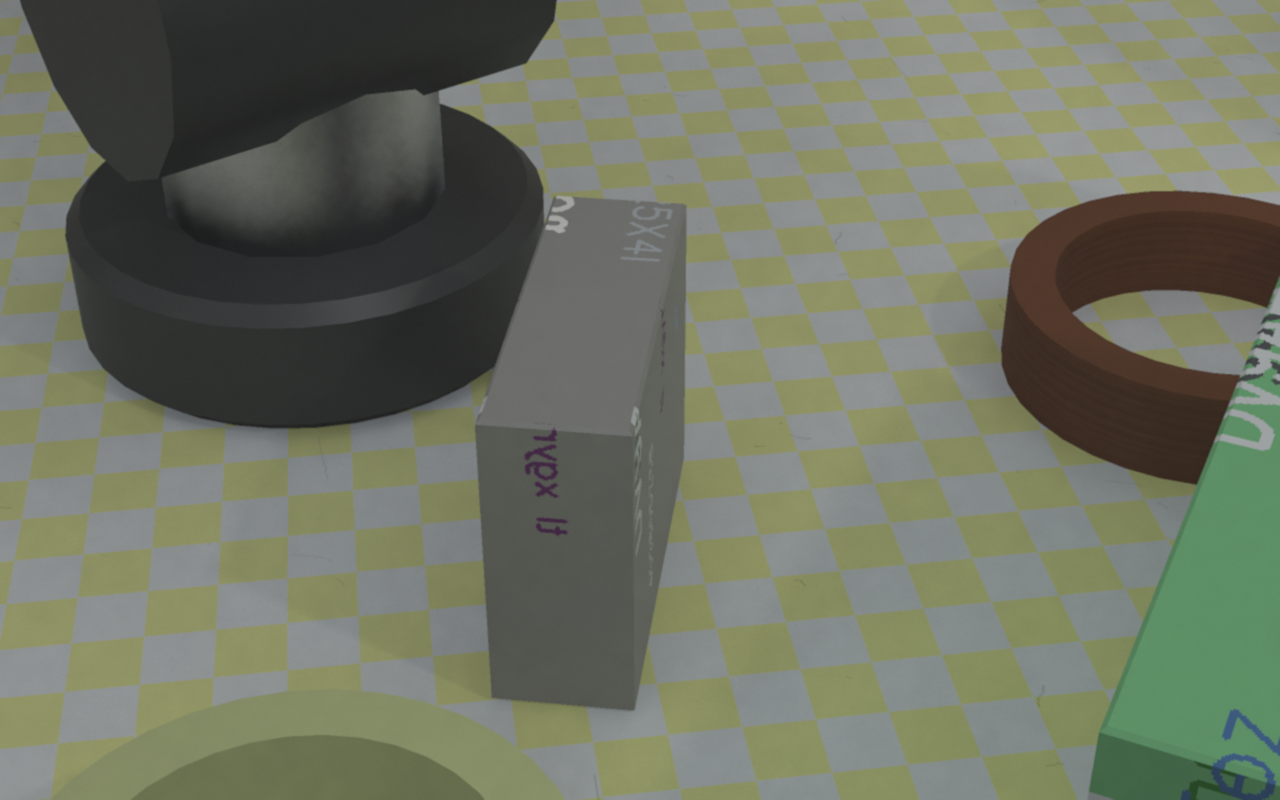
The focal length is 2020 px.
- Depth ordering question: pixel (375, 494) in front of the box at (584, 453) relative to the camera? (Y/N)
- N.
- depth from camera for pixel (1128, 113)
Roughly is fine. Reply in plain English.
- The camera is separated from pixel (1128, 113) by 619mm.
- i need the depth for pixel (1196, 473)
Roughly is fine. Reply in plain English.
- The image puts pixel (1196, 473) at a depth of 462mm.
